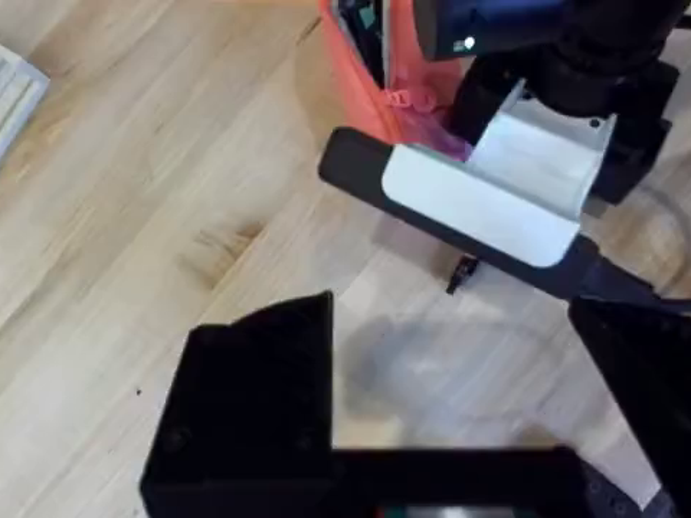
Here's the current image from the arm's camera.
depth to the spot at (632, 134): 299 mm
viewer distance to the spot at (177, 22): 511 mm
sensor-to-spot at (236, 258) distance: 456 mm
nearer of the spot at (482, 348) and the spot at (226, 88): The spot at (482, 348)
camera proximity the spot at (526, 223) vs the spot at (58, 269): The spot at (526, 223)
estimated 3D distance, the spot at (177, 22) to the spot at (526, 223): 433 mm
